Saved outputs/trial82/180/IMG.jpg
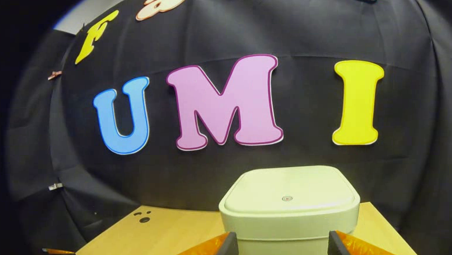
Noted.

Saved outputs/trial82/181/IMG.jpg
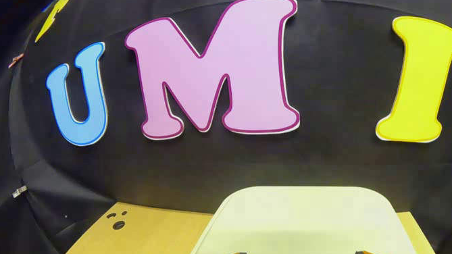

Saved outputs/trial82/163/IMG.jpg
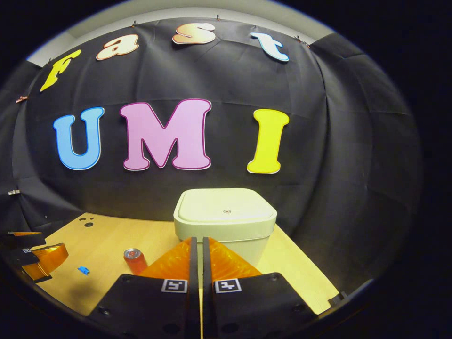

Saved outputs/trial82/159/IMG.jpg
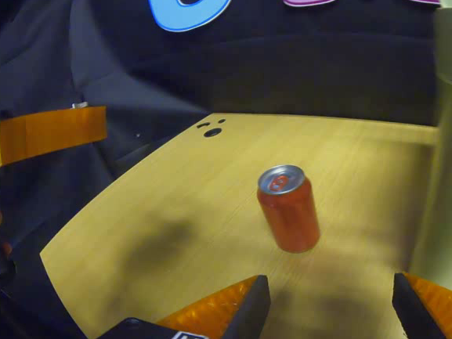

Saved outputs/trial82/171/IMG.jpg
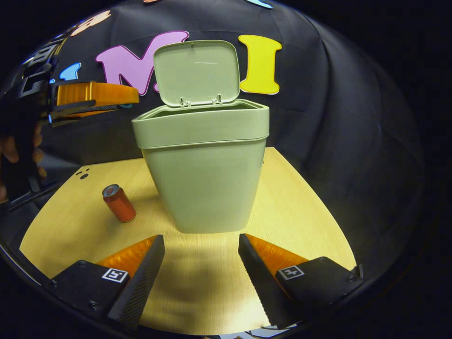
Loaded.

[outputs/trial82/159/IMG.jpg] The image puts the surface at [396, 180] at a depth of 33.3 cm.
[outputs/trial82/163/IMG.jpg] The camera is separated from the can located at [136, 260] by 27.4 cm.
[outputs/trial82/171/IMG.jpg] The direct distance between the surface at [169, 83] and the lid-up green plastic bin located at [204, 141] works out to 23.7 cm.
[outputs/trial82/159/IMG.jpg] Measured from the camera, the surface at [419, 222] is 25.1 cm away.
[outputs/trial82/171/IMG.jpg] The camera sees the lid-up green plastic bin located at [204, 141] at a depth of 17.7 cm.
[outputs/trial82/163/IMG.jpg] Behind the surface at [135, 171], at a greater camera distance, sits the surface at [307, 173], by 14.8 cm.
